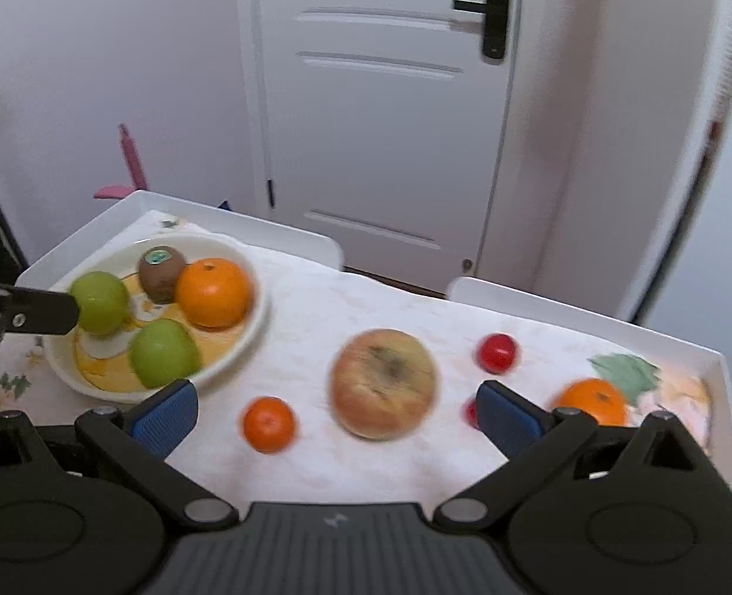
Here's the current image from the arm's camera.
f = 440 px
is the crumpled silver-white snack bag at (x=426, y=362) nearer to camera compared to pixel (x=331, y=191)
Not found
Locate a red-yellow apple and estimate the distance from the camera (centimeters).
(x=382, y=384), 25.5 cm
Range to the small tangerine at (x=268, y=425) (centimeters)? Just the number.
26.1
